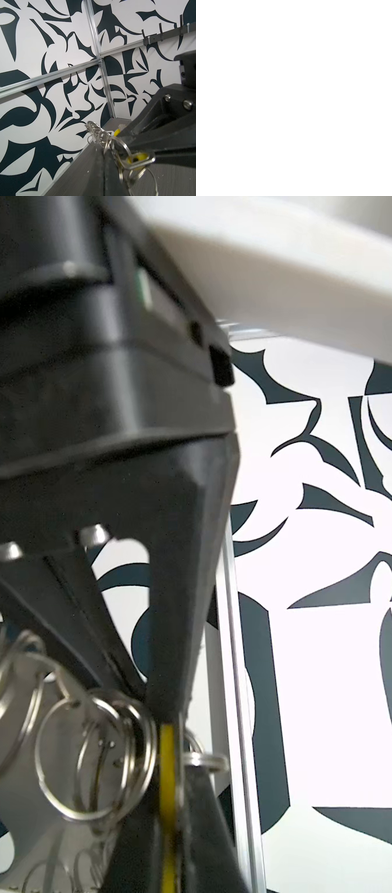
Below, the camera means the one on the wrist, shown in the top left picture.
quick check: the yellow key at (142, 155) left or right of the tool tip
[1] right
[2] left

[1] right

Range to the yellow key at (142, 155)?
[1] 15.5 cm
[2] 7.6 cm

[2] 7.6 cm

